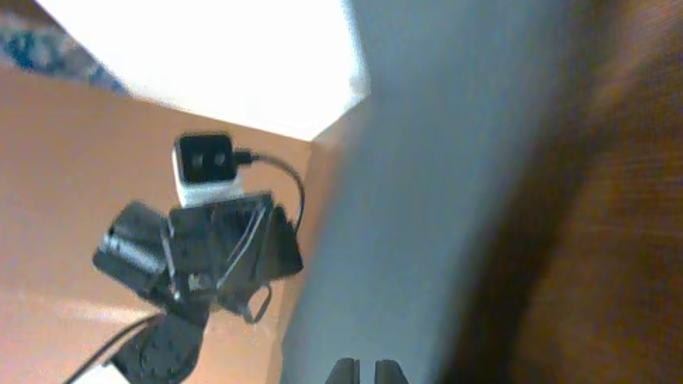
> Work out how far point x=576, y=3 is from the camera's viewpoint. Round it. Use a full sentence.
The distance between the lens and point x=576, y=3 is 20 centimetres.
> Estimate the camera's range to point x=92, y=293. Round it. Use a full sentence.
From where the picture was taken, point x=92, y=293 is about 88 centimetres away.
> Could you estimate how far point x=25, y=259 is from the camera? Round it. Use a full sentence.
Looking through the camera, point x=25, y=259 is about 87 centimetres away.
